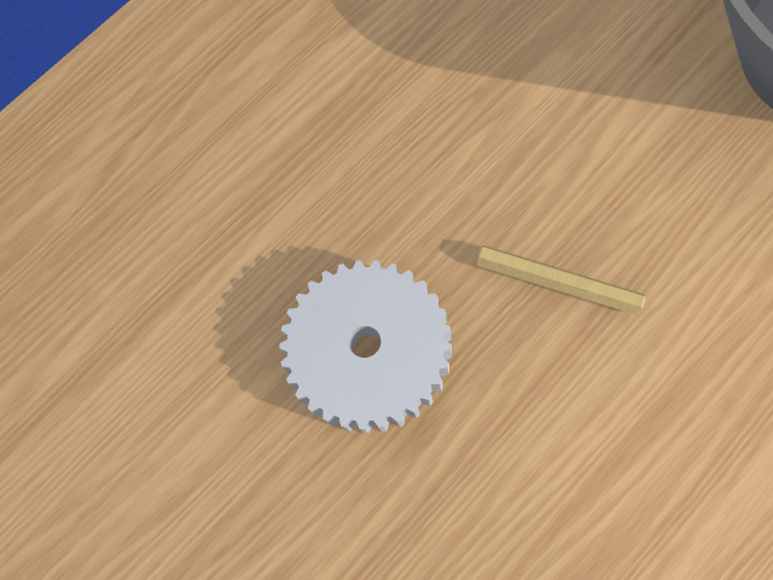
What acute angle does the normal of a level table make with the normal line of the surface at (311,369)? About 0°.
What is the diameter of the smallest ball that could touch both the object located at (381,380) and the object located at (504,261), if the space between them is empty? About 1.8 cm.
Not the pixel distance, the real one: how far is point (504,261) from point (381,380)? About 5.5 cm.
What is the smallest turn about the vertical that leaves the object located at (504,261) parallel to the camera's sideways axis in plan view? About 20°.
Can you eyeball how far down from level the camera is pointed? About 72°.
